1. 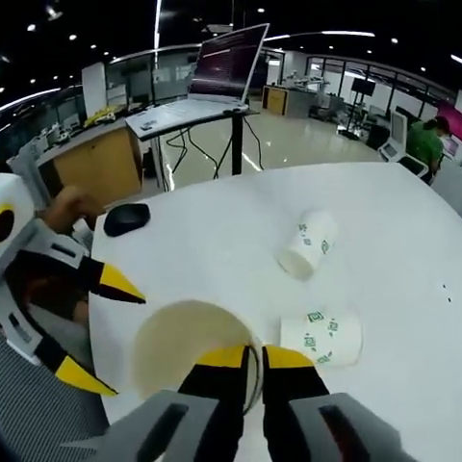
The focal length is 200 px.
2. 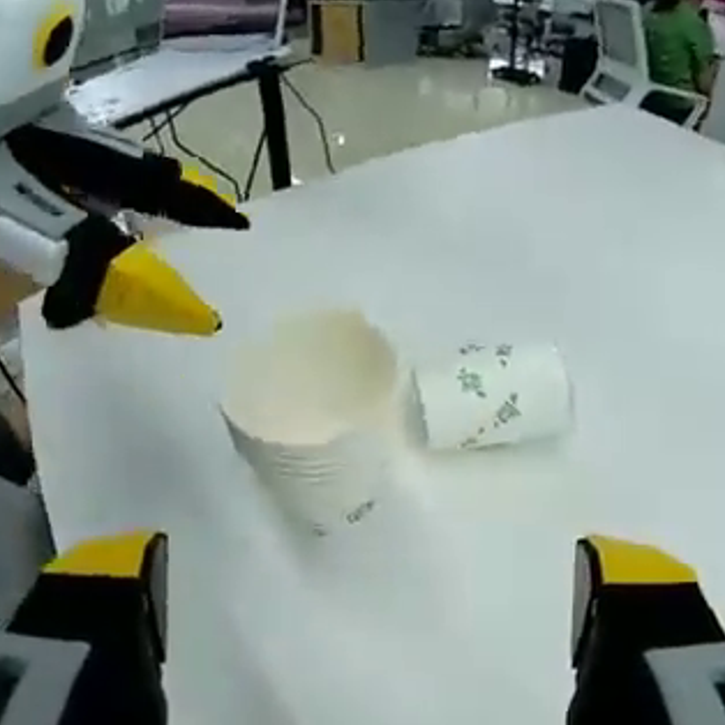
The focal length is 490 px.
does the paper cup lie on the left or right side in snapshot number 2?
right
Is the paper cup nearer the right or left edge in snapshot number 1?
right
